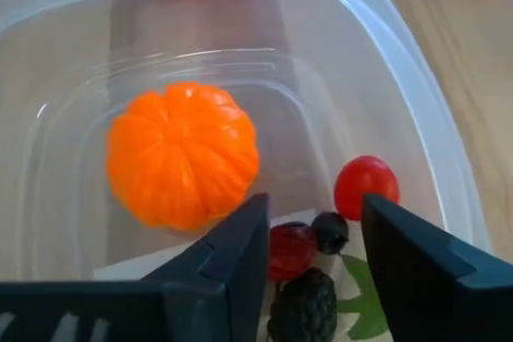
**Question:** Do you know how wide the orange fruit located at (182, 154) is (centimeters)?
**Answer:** It's about 5.0cm across.

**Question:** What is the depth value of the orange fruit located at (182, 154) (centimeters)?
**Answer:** About 11.4cm from the camera.

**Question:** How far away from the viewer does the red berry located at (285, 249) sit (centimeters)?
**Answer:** Roughly 12.5cm from the viewpoint.

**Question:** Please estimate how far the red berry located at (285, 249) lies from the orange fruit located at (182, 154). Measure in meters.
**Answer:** They're about 0.049m apart.

